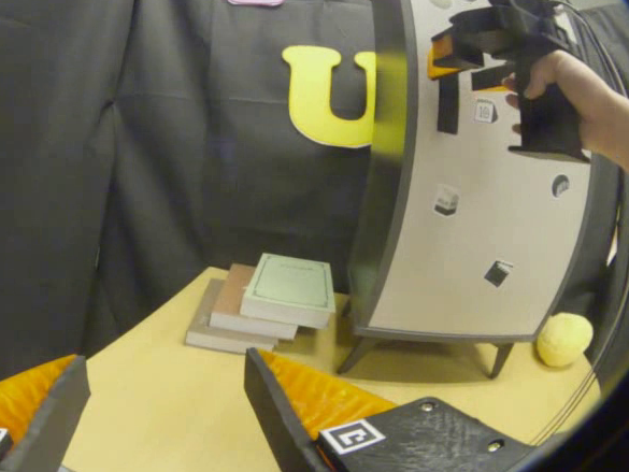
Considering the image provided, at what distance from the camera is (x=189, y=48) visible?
0.912 metres

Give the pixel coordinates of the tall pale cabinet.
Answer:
[482, 227]

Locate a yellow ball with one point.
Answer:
[561, 338]

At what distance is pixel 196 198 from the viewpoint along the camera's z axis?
1006 mm

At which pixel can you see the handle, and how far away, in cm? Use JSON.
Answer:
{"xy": [448, 103], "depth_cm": 41.7}

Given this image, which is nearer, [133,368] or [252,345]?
[133,368]

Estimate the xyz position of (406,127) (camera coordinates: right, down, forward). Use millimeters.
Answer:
(145, -164, 467)

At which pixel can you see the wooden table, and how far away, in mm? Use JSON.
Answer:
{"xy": [169, 432], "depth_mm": 420}

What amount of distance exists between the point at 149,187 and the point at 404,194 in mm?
839

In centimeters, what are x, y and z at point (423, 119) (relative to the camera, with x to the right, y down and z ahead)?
(17.0, -17.3, 45.8)

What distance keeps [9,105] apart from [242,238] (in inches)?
32.37

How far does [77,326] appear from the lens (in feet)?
3.332

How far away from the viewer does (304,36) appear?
36.15 inches

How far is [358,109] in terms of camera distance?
0.964 metres

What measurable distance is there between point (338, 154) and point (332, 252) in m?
0.328

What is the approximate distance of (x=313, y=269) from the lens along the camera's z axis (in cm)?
82.9

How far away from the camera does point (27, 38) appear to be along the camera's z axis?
523 millimetres

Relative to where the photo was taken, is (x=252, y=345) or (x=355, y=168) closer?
(x=252, y=345)

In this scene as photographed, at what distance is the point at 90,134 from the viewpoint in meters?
0.879

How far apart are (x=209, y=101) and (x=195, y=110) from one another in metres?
0.054

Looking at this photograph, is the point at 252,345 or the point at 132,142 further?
the point at 132,142
